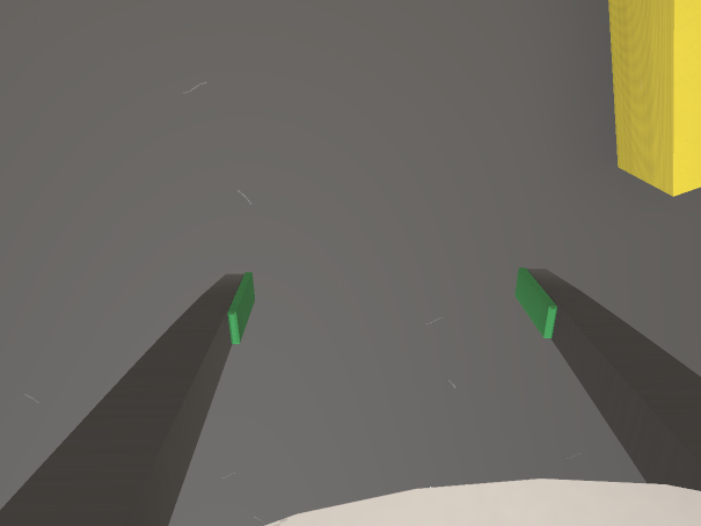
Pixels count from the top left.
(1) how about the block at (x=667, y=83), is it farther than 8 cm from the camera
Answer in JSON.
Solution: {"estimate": true}
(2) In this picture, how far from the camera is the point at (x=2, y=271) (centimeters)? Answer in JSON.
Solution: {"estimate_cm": 20.8}
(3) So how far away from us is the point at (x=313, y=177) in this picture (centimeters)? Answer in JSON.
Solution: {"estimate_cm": 20.4}
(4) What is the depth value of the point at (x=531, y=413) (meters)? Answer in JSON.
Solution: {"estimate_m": 0.288}
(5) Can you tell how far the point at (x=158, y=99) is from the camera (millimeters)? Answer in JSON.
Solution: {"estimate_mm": 182}
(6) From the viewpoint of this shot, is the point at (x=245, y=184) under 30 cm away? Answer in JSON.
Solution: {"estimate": true}
